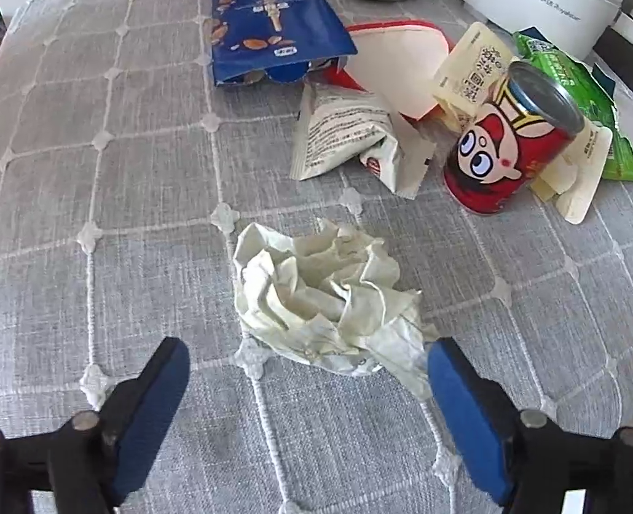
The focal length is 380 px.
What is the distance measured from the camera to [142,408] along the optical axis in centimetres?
7.5

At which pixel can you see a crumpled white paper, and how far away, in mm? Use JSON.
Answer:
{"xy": [323, 295], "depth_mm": 123}

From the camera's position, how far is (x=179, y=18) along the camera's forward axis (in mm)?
264

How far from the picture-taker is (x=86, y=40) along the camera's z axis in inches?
9.18

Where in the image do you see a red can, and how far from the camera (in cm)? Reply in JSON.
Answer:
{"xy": [507, 147], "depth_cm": 16.6}

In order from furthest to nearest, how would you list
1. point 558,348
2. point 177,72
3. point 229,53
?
point 177,72 → point 229,53 → point 558,348

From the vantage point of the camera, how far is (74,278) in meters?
0.150

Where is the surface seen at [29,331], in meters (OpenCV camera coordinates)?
(-0.131, 0.035, 0.134)

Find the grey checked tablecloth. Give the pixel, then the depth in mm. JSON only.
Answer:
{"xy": [108, 227], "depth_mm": 166}

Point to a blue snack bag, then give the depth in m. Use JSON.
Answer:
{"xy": [271, 24], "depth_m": 0.216}

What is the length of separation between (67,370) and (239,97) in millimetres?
187

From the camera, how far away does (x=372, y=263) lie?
13.4cm

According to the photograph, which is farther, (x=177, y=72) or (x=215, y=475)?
(x=177, y=72)

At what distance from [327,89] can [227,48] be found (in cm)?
6.8

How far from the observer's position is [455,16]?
0.344 metres

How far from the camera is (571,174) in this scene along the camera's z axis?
21.9cm

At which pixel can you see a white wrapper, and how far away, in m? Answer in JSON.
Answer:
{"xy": [354, 136], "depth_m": 0.185}

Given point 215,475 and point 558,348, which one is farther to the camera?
point 558,348

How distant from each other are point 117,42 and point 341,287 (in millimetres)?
269

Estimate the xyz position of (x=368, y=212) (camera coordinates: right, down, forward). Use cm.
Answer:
(2.8, -2.3, 19.9)

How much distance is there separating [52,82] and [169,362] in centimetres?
24.6

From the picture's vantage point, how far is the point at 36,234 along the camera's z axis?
0.156 meters
